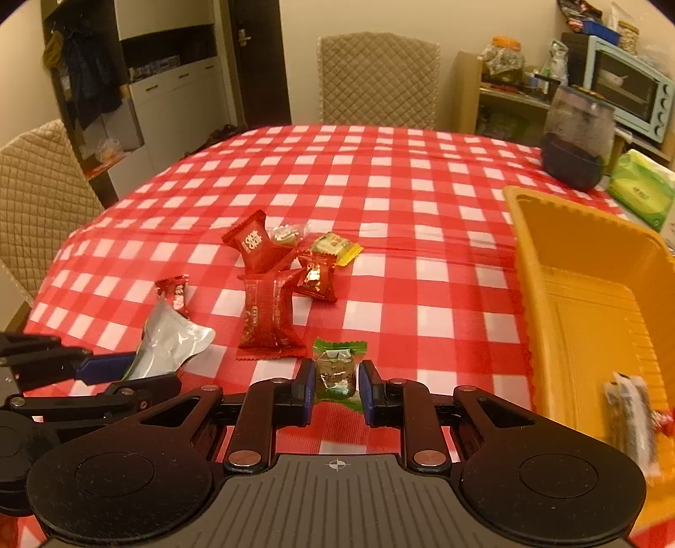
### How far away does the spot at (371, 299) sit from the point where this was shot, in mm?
246 mm

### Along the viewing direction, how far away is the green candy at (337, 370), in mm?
136 mm

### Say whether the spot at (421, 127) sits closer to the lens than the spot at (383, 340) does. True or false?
false

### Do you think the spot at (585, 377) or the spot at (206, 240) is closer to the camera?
the spot at (585, 377)

